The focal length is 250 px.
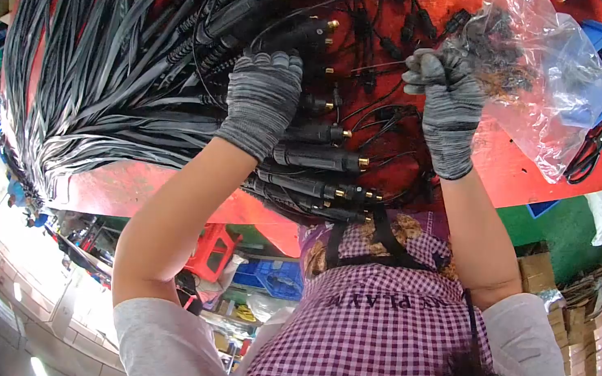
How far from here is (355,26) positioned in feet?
0.876

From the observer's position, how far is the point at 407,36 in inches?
10.04

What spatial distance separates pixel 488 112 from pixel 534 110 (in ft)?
0.466

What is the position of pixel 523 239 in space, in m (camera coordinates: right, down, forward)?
(1.560, 0.407, 1.227)

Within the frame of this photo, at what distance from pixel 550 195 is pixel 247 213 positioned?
2.343 feet

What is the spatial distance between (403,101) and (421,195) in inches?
7.32

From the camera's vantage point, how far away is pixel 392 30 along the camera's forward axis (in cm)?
25.7

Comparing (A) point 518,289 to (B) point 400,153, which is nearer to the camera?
(A) point 518,289

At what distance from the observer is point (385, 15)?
0.804ft

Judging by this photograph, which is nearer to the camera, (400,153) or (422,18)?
(422,18)

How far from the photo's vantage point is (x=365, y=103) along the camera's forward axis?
33.3 cm

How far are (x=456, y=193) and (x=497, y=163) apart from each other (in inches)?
8.15

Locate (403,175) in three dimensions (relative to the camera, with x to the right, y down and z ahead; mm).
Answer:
(186, -22, 429)

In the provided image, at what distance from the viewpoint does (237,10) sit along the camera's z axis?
0.208 metres

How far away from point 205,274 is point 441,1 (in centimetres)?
211.6

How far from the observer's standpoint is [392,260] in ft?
1.146

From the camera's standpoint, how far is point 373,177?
1.476 ft

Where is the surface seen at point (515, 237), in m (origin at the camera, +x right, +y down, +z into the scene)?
(1.537, 0.397, 1.300)

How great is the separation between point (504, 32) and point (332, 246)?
42.7 cm

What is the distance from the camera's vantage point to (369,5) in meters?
0.241
